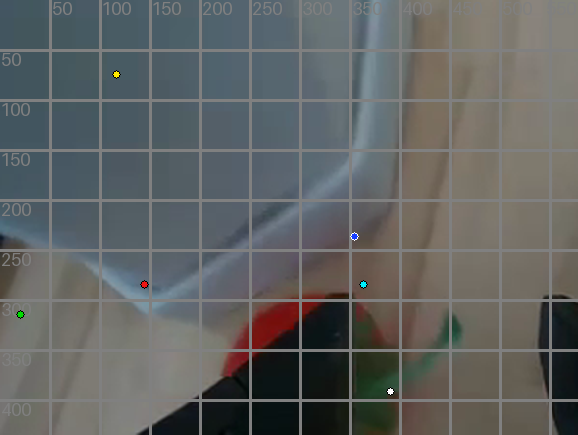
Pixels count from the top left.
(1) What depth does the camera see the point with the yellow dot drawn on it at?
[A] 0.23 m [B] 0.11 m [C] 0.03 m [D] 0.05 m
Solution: B
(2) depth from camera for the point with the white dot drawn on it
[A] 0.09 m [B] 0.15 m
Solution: B
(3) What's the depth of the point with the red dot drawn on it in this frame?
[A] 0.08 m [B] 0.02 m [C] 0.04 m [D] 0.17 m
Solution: D
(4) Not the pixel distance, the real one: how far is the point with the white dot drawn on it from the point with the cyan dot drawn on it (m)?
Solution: 0.03 m
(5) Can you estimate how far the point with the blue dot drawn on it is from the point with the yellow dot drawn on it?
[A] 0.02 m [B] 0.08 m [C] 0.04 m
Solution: B
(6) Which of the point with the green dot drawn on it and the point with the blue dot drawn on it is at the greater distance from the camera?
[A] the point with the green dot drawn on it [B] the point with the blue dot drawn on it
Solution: A
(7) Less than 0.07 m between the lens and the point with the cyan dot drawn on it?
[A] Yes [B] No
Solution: B
